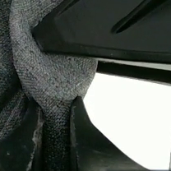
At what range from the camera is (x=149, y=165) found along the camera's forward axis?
0.242 m

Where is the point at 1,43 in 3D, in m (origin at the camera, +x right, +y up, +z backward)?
(-0.037, 0.018, -0.137)

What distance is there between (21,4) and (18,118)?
0.050m

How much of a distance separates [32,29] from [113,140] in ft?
0.334

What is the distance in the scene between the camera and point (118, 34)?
0.389 feet

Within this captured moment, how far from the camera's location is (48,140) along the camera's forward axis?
0.135 metres

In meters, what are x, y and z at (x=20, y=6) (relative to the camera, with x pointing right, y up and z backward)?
(-0.028, 0.034, -0.136)

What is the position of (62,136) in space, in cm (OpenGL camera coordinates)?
(-1.0, -2.1, -13.7)

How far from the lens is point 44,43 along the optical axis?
0.131m

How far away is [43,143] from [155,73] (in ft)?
0.199

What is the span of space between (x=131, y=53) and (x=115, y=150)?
37 mm

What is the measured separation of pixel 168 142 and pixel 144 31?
16.5 cm

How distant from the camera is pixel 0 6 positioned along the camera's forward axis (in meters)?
0.137

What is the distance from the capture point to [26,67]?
13.3 centimetres

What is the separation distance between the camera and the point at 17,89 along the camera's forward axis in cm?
14.5

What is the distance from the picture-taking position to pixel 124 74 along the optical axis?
0.154 metres

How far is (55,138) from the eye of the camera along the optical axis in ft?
0.446

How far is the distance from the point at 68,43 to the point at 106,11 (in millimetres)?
19
